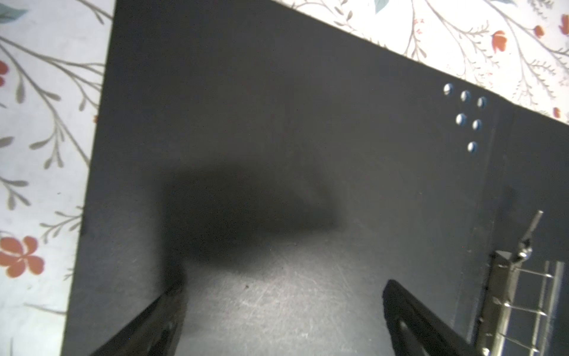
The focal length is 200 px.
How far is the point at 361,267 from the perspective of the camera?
0.129m

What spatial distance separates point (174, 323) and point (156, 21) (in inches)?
5.08

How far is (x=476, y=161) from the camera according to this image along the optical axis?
145 mm

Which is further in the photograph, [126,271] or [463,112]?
[463,112]

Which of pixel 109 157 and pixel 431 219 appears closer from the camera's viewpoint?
pixel 109 157

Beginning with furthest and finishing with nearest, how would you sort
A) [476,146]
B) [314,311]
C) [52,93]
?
[476,146] → [314,311] → [52,93]

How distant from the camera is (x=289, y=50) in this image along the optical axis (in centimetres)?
11.1

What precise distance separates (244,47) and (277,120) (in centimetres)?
4.0

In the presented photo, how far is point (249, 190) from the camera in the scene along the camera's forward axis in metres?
0.110

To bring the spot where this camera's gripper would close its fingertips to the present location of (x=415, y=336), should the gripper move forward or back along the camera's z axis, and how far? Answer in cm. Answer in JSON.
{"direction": "back", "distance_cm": 2.2}

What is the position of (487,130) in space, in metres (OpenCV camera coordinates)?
(0.148, -0.032, 0.145)

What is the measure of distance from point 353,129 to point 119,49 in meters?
0.126

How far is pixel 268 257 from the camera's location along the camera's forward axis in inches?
4.53

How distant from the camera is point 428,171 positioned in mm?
136

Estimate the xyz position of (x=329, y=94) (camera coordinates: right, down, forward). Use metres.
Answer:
(0.027, -0.046, 0.118)

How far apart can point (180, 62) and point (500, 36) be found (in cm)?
21.7

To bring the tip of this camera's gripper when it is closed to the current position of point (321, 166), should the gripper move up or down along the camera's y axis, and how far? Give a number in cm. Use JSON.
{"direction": "up", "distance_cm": 5.7}

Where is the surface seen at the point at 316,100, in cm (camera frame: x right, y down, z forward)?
(1.9, -4.2, 11.6)

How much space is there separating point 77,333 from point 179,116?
0.110 m

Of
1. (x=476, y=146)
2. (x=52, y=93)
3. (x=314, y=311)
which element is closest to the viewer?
(x=52, y=93)

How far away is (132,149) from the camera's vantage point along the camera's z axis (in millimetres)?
97

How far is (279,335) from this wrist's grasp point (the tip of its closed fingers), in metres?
0.045

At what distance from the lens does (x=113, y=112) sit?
94mm

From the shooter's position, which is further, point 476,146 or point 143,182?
point 476,146

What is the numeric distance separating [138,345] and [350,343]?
0.403 ft

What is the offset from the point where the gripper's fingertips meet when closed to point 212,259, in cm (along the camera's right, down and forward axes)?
(-3.9, -1.0, 1.4)

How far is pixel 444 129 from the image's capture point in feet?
0.450
